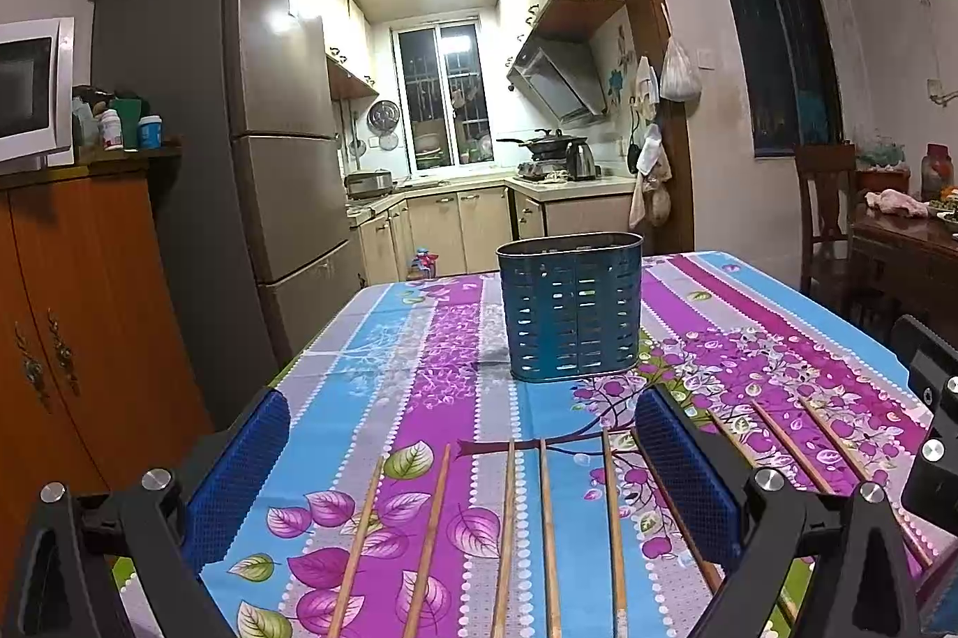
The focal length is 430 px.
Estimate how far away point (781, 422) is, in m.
0.286
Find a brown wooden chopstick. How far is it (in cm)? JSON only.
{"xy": [509, 482], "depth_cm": 30.4}
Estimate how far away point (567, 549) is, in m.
0.230
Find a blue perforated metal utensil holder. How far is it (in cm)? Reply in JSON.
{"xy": [571, 289], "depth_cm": 41.9}
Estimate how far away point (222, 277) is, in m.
0.940
